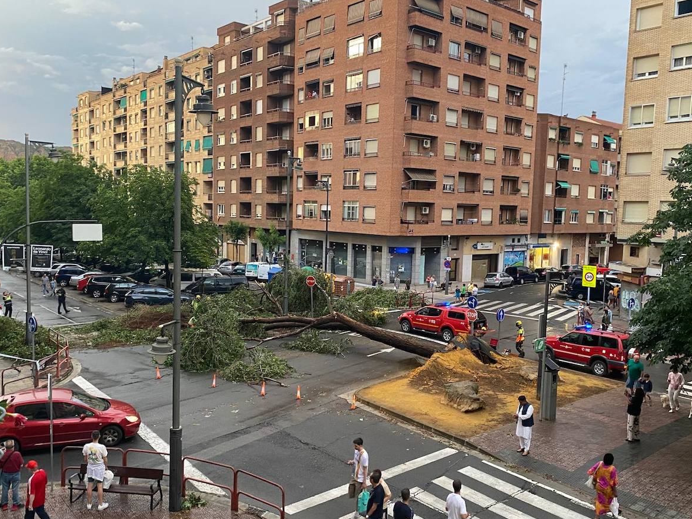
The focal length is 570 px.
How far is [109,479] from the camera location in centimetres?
1121

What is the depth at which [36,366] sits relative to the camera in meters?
19.3

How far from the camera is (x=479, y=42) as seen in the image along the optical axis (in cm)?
5130

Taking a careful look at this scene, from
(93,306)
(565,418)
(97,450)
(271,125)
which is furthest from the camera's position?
(271,125)

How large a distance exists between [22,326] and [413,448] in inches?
761

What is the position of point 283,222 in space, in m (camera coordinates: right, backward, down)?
(-6.46, -59.32, -3.78)

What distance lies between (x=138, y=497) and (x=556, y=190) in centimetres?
6032

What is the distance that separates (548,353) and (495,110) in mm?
40237

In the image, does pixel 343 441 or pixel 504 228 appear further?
pixel 504 228

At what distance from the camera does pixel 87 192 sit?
171 ft

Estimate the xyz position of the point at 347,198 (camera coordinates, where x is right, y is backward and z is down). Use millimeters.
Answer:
(105, -50420, -5334)

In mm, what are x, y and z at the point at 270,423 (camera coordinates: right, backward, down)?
(-2098, -15992, 4578)

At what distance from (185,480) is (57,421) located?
4459 mm

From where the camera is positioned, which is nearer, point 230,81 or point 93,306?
point 93,306

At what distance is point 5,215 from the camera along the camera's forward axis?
190ft

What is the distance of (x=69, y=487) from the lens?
11508 mm

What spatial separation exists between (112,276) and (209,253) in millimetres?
7260

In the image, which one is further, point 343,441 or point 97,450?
point 343,441

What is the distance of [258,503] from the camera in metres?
11.6

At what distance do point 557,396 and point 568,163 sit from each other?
51370 millimetres

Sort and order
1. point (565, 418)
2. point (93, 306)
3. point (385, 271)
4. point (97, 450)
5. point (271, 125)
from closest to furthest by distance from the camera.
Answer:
point (97, 450), point (565, 418), point (93, 306), point (385, 271), point (271, 125)

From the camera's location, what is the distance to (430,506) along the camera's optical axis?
11.5 m

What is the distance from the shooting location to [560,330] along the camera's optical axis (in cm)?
3254
